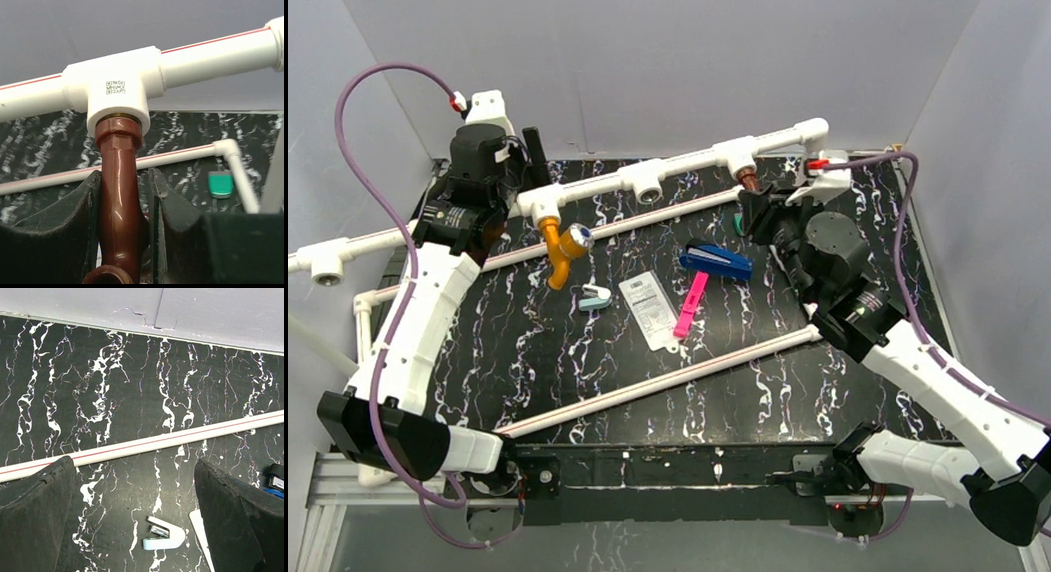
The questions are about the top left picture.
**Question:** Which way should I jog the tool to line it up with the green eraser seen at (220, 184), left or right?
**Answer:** Right.

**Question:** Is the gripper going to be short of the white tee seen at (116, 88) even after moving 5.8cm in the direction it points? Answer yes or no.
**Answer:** No.

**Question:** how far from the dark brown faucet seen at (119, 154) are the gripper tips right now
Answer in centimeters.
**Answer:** Around 2.0cm.

